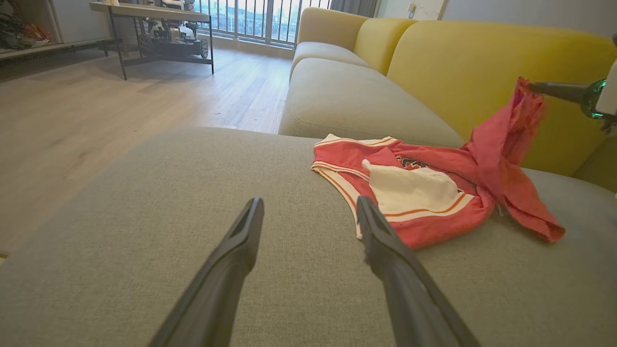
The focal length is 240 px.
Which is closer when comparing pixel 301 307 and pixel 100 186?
pixel 301 307

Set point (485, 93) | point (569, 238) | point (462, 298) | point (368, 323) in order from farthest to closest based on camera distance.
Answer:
point (485, 93) → point (569, 238) → point (462, 298) → point (368, 323)

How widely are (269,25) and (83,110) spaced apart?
2934mm

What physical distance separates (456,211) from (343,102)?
1.731 ft

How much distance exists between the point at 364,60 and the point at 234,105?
120.9 cm

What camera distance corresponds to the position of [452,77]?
2.884 feet

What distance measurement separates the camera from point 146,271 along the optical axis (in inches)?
7.61

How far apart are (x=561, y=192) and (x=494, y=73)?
0.449 m

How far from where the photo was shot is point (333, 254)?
230mm

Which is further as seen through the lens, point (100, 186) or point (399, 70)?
point (399, 70)

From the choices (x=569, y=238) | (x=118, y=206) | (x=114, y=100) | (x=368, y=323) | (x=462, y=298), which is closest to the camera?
(x=368, y=323)

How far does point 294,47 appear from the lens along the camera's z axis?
346.1cm

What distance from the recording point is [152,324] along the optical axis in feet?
0.537

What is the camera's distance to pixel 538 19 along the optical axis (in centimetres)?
86.5

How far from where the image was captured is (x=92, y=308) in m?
0.167

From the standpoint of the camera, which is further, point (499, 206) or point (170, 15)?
point (170, 15)

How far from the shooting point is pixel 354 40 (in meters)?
2.480

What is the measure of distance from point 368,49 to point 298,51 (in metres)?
0.604

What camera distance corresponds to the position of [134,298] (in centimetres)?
17.5

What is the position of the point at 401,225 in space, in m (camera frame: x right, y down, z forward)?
(0.097, 0.044, 0.250)

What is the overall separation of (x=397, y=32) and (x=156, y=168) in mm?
1711

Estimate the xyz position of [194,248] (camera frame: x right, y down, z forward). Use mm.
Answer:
(-106, 60, 216)

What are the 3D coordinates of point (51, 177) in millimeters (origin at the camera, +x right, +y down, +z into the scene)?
(-886, -23, 765)
